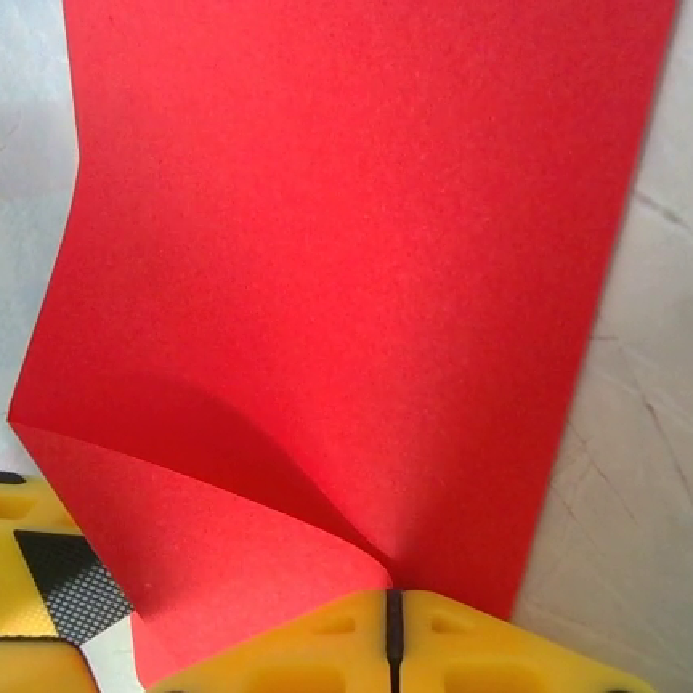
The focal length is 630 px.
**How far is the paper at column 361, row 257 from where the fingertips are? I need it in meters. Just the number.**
0.053

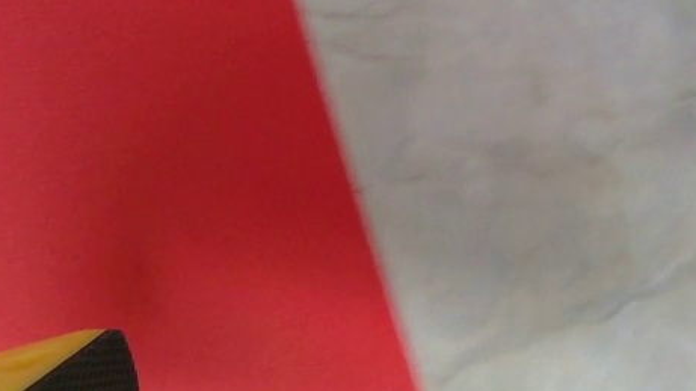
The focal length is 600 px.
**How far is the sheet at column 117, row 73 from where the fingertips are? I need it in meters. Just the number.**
0.069

